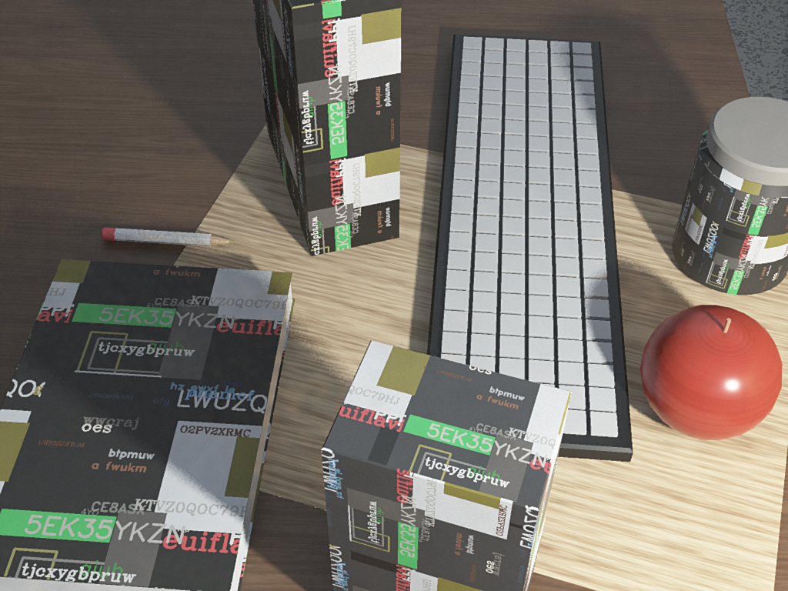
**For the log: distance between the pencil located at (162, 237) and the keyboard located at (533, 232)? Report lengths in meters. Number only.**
0.271

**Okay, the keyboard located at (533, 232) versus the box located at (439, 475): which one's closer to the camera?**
box

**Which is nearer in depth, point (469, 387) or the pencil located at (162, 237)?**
point (469, 387)

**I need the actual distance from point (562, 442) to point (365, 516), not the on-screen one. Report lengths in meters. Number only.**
0.189

